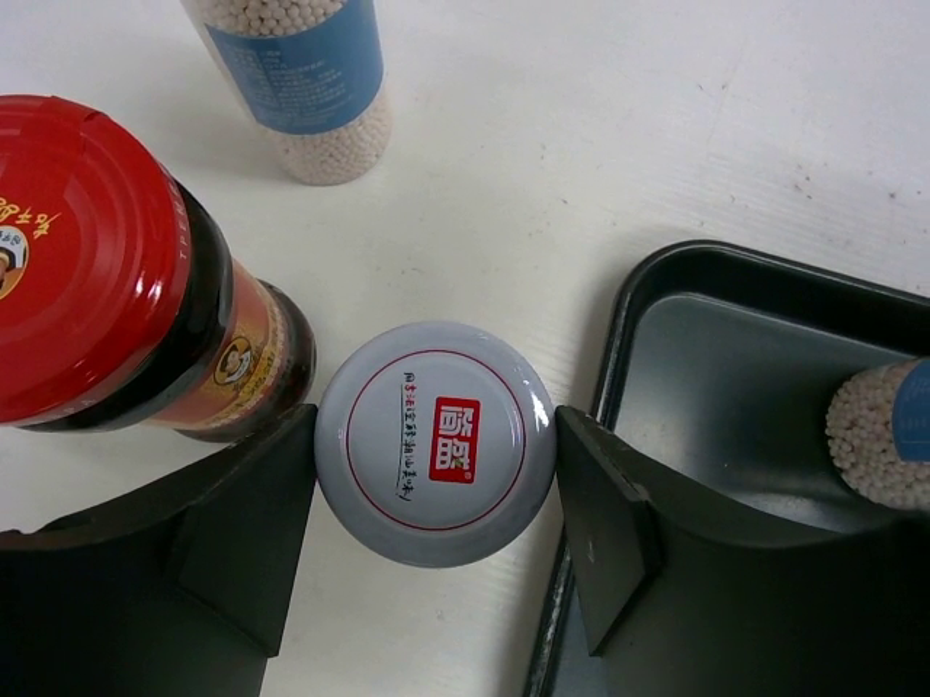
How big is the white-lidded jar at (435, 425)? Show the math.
Physical size ≈ 5.9 cm
Endpoints: (435, 323), (435, 567)
Apparent size = 567 − 323 = 244 px
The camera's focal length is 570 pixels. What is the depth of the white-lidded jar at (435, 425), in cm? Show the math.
Depth = focal length × physical size ÷ apparent size = 570 × 5.9 ÷ 244 = 13.8 cm
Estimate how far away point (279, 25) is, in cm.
16.0
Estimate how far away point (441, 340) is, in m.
0.14
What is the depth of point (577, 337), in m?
0.24
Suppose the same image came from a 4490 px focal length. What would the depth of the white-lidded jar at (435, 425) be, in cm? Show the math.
Depth = focal length × physical size ÷ apparent size = 4490 × 5.9 ÷ 244 = 108.6 cm
